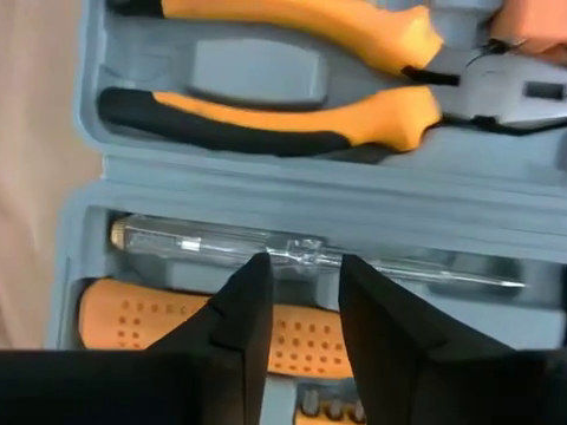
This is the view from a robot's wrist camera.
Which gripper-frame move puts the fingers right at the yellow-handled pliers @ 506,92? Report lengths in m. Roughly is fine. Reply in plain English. About 0.06 m right, 0.05 m up and 0.03 m forward.
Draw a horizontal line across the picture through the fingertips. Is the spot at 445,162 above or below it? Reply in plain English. In the picture, the spot at 445,162 is above the fingertips.
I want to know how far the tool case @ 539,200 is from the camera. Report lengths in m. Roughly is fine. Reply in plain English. Its depth is about 0.12 m.
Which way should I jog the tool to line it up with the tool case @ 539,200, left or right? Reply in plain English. I'm going with right.
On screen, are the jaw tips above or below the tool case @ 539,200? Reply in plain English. The jaw tips appear below the tool case @ 539,200 in the shot.
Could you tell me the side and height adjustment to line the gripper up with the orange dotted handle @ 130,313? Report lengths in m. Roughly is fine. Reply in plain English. 0.06 m left and 0.02 m down.
